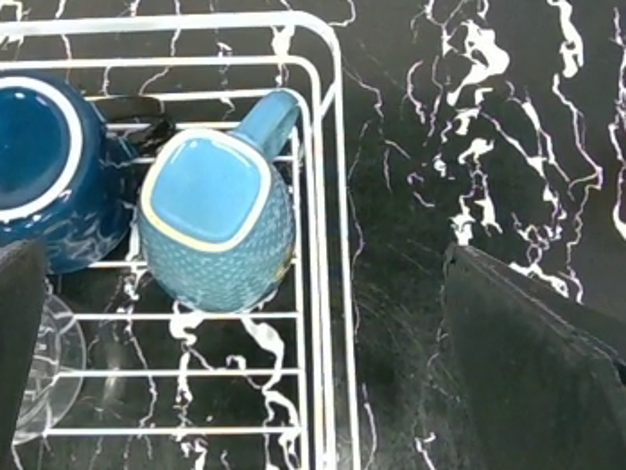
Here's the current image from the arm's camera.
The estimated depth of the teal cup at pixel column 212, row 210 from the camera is 11.3 inches.
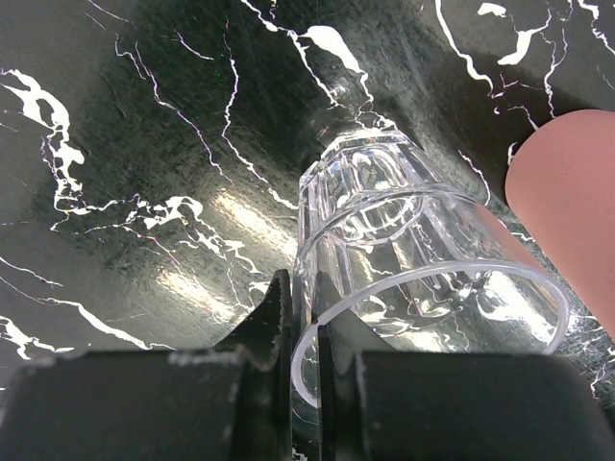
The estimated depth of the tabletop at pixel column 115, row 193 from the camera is 7.1 inches.
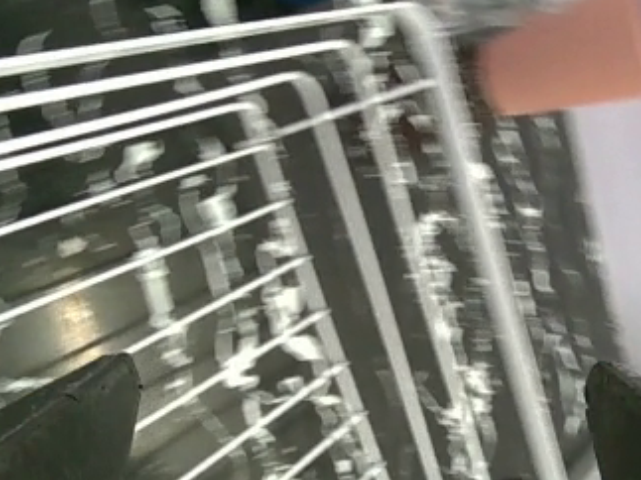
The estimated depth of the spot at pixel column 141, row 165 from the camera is 14.0 inches.
